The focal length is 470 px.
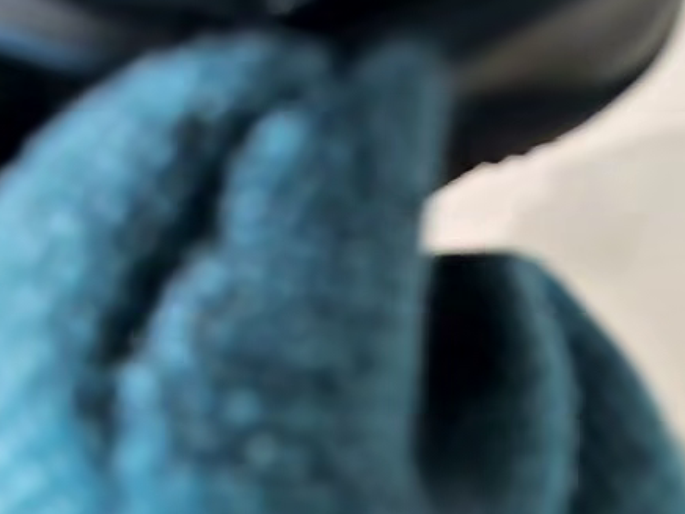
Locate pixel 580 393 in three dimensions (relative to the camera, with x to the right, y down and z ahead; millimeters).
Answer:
(31, 18, 65)

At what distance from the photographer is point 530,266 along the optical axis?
0.069 meters

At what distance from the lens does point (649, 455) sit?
0.065m

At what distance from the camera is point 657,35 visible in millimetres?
71

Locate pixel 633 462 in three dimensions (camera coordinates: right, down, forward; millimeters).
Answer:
(37, 26, 63)

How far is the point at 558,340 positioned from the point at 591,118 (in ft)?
0.107

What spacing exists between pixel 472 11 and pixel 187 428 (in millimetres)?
52

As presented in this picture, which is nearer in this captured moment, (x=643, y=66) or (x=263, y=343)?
(x=263, y=343)

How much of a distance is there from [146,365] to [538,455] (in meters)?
0.047

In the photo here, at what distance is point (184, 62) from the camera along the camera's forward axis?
0.168 feet

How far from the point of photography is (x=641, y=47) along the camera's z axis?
0.068 metres

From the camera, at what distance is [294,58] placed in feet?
0.174

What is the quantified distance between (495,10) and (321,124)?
2.0cm

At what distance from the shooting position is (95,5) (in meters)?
0.047

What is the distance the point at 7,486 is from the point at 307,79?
54 mm

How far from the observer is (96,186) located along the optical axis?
0.049 m

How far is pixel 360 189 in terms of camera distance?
55 mm

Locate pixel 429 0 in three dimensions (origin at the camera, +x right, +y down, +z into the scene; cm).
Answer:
(0.8, -2.5, 5.2)
